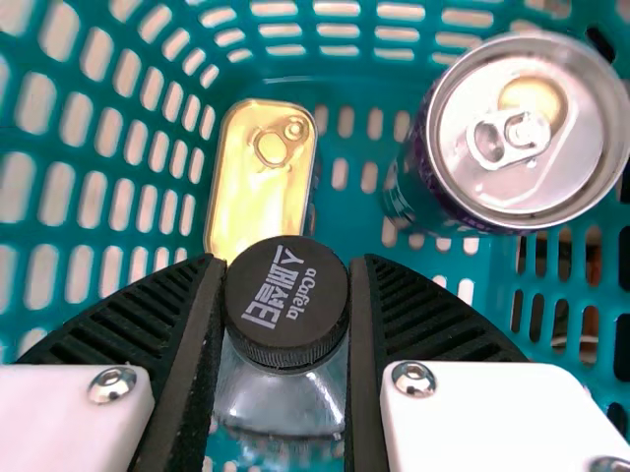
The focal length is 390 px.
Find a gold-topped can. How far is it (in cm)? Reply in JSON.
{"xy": [266, 172], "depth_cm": 21.3}
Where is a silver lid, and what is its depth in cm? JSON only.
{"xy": [528, 143], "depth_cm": 10.7}
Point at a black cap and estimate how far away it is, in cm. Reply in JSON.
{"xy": [287, 282], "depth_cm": 11.6}
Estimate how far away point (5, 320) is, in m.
0.139
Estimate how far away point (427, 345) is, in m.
0.084
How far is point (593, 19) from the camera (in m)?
0.164
